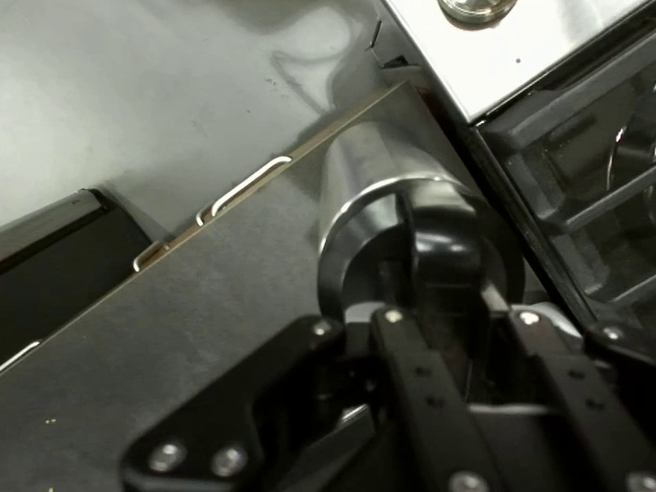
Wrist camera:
Need depth of point (262,128) from the camera.

49.7 inches

What is the range offset of point (192,308) behind point (538,385)?

13.1 inches

Give me the range from the camera to point (439,208).

6.2 inches

